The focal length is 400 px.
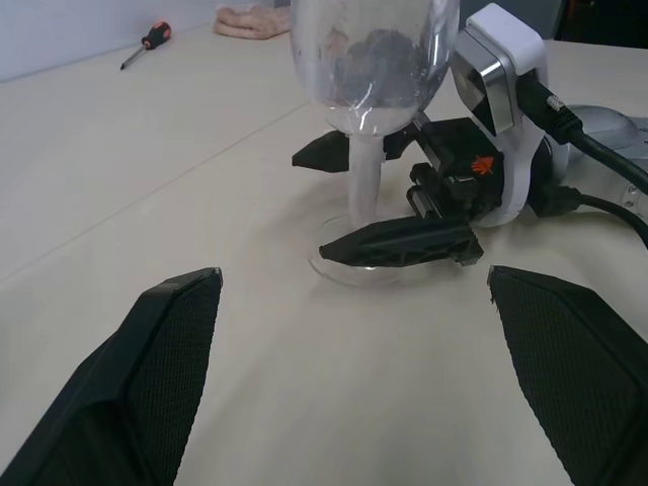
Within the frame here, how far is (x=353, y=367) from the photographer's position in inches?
7.91

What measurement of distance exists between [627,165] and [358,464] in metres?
0.173

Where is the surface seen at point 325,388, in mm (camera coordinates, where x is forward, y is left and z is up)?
(193, 0, -69)

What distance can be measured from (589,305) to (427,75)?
131 millimetres

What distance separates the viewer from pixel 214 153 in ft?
1.263

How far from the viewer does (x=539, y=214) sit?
0.249 meters

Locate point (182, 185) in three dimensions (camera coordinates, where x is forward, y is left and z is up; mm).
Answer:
(339, 121, 50)

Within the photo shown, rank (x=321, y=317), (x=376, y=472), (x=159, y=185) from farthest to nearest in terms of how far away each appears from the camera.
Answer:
(x=159, y=185) → (x=321, y=317) → (x=376, y=472)

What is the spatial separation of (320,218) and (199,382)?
8.71 inches

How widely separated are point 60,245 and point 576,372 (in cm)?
31.3

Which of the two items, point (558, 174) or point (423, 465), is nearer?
point (423, 465)

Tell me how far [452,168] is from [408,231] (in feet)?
0.147

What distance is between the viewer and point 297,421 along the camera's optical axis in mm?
180

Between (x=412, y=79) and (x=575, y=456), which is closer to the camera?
(x=575, y=456)

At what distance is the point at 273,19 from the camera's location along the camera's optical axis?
0.753 meters

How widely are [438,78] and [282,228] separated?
153mm

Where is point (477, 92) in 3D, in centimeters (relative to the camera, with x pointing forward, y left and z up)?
(18.8, -7.2, 7.2)

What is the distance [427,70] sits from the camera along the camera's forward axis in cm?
17.1

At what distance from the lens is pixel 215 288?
0.324 feet

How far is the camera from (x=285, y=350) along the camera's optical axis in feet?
0.687

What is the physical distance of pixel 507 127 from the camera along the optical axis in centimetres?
19.3

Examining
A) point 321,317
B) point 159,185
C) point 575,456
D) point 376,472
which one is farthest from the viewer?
point 159,185
